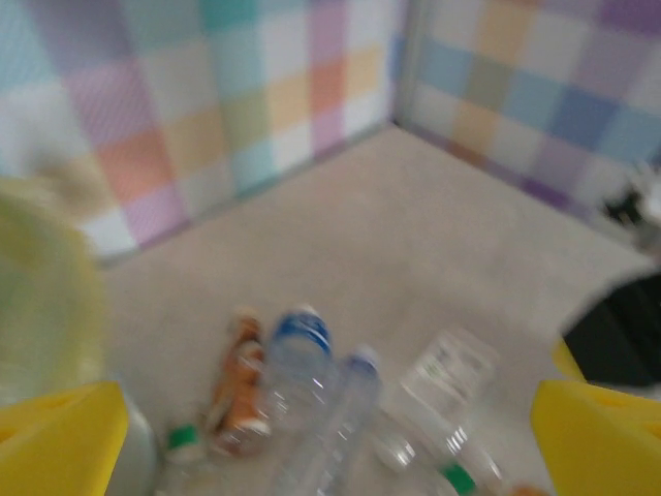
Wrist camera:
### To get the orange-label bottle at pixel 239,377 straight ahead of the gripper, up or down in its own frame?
down

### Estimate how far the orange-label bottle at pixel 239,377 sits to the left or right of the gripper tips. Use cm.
left by 8.4 centimetres

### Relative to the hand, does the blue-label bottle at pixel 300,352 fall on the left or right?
left

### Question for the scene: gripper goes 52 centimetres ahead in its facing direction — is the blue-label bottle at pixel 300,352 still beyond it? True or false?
false

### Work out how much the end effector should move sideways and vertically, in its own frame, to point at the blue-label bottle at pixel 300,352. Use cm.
left by 2.5 centimetres, down by 20.1 centimetres

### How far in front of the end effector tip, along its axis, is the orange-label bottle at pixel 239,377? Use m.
0.235 metres

